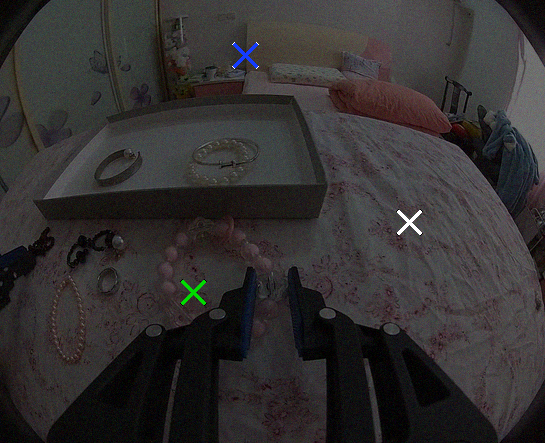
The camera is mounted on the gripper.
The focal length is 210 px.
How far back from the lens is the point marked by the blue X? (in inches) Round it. Around 61 in.
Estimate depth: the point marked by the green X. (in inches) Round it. Depth: 5 in.
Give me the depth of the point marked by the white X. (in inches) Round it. Its depth is about 6 in.
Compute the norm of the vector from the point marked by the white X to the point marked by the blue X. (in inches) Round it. Looks like 84 in.
